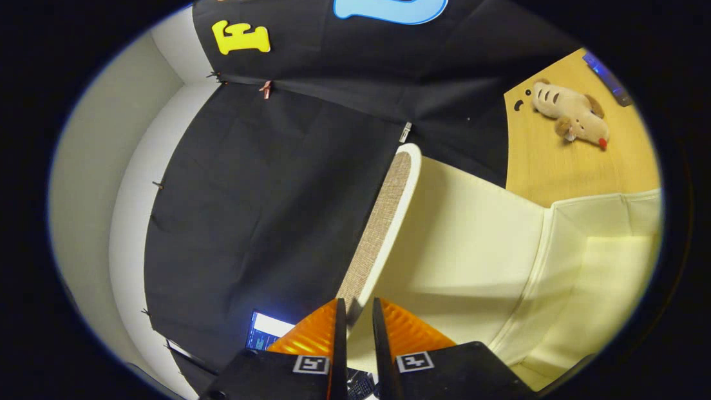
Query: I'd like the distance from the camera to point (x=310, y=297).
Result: 75.5 centimeters.
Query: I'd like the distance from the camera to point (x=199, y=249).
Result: 75.1 centimeters.
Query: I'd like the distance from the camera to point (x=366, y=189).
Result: 82.2 centimeters.
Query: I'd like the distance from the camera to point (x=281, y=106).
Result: 89.1 centimeters.
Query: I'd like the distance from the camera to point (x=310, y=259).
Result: 77.9 centimeters.
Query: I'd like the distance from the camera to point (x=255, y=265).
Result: 75.8 centimeters.
